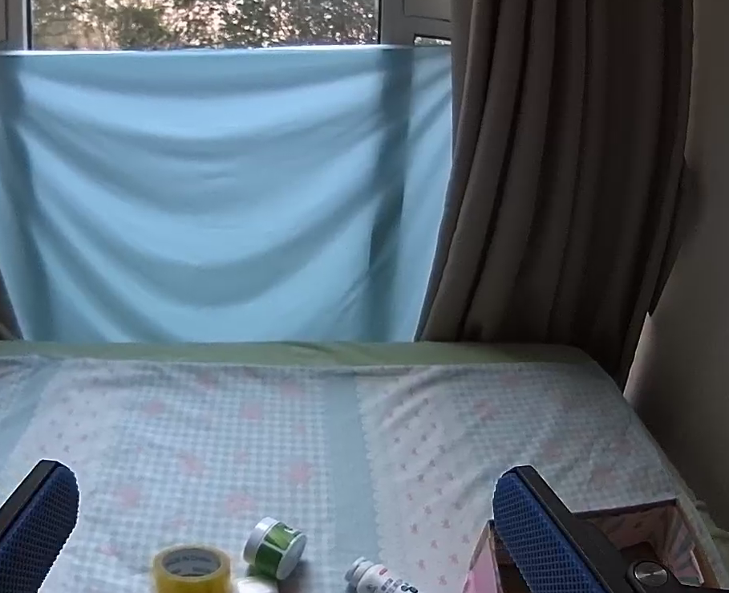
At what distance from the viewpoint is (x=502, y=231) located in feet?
3.350

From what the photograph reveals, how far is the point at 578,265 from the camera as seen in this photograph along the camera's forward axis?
1.105m

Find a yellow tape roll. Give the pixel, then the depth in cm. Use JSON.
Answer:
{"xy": [192, 575], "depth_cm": 48.3}

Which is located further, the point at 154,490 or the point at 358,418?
the point at 358,418

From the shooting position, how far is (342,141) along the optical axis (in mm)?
1100

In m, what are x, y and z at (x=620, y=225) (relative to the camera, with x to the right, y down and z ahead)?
(0.605, -0.170, 1.041)

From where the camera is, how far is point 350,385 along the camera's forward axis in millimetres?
924

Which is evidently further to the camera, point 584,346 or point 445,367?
point 584,346

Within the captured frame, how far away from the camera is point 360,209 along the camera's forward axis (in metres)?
1.178

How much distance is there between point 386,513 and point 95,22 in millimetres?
1197

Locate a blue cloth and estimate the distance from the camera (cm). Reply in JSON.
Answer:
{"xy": [200, 196], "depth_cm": 109.8}

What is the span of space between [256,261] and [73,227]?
47.9cm

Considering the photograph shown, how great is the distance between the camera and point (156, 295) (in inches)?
46.57

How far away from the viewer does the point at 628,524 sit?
571mm

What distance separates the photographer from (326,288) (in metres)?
1.252

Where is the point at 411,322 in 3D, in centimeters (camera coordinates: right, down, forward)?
(12.0, 6.7, 127.0)

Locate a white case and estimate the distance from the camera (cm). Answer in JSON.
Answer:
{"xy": [255, 592], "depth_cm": 51.3}

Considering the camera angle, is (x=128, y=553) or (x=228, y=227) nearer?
(x=128, y=553)

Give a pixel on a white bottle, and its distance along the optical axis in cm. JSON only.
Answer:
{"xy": [387, 592], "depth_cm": 51.5}

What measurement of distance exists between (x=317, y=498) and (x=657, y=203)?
956 mm

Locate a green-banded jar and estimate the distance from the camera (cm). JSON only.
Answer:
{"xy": [274, 546], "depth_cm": 53.6}

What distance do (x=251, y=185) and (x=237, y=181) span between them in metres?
0.033
